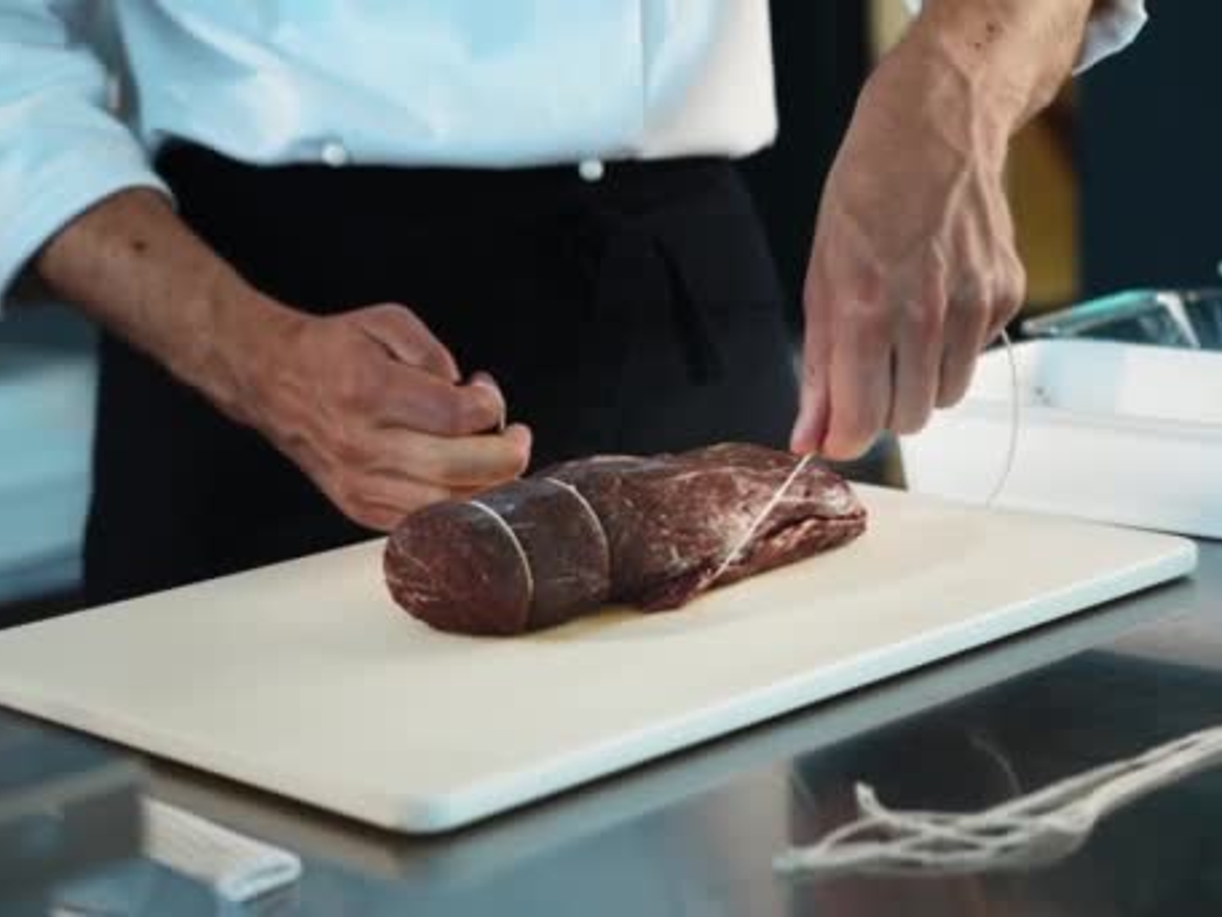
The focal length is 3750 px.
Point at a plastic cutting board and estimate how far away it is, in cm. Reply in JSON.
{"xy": [542, 693], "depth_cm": 170.9}
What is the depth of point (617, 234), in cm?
219.9
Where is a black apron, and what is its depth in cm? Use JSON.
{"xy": [505, 304], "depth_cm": 219.6}
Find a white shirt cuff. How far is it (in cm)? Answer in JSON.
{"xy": [46, 215], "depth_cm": 211.0}
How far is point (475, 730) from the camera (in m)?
1.651
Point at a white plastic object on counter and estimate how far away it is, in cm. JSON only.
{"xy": [1191, 438], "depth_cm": 196.6}
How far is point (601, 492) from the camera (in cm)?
189.8
